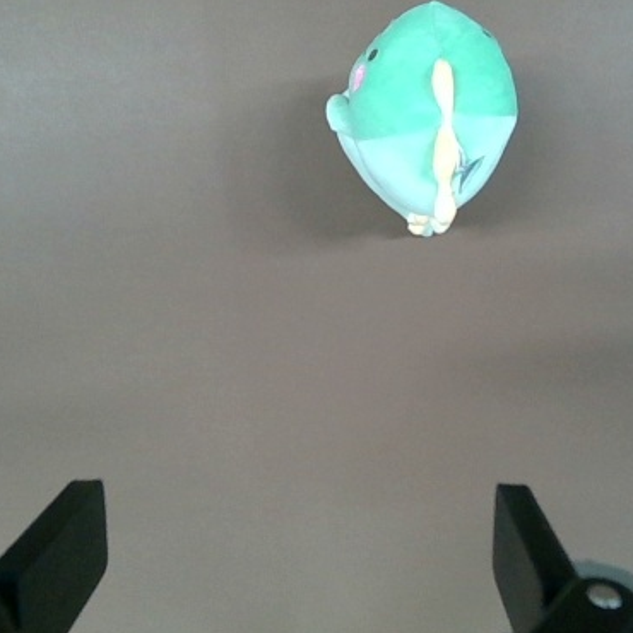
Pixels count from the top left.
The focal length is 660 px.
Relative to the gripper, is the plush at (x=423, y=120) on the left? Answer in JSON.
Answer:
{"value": false}
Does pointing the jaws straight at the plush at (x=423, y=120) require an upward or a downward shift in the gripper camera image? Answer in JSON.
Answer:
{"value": "up"}
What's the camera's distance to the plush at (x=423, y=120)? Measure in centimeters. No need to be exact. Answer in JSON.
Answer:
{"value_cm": 38}
